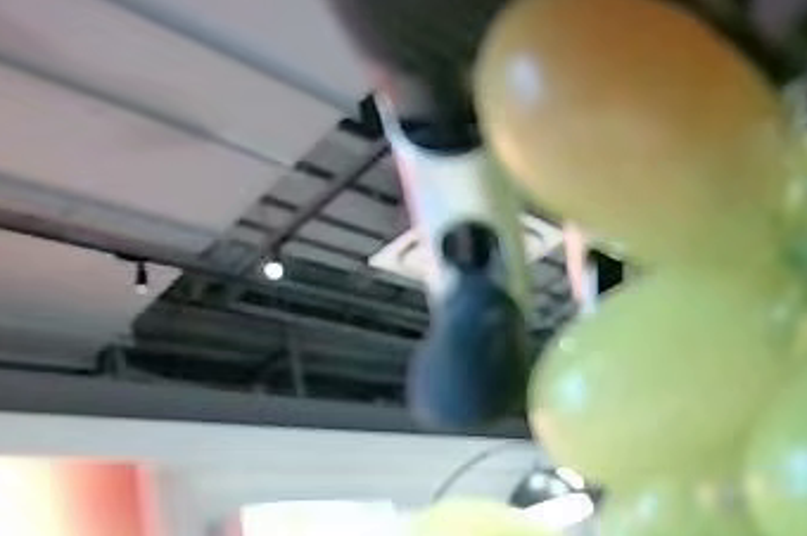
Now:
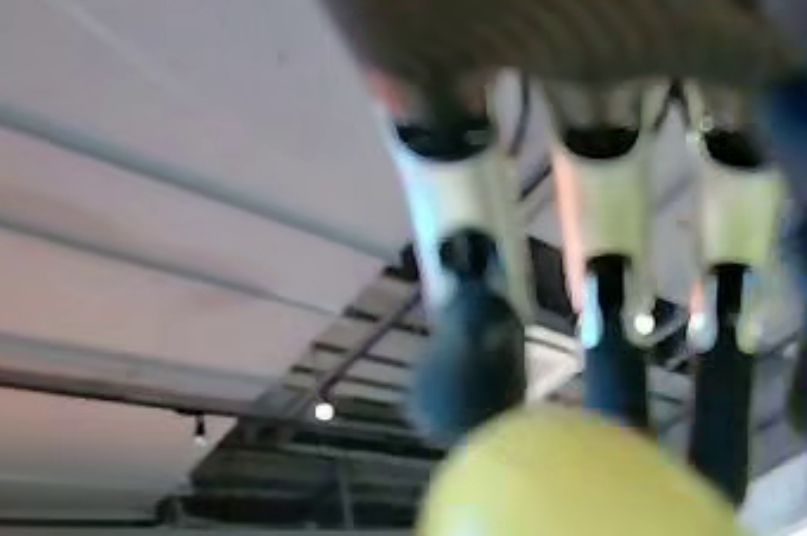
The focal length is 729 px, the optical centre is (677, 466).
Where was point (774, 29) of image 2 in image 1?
moved
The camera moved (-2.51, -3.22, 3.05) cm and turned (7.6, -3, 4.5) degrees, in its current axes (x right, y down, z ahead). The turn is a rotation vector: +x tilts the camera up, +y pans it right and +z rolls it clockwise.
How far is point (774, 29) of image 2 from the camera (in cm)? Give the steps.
In image 1: it moved, so can't triangulate
Estimated depth ≈ 6.3 cm
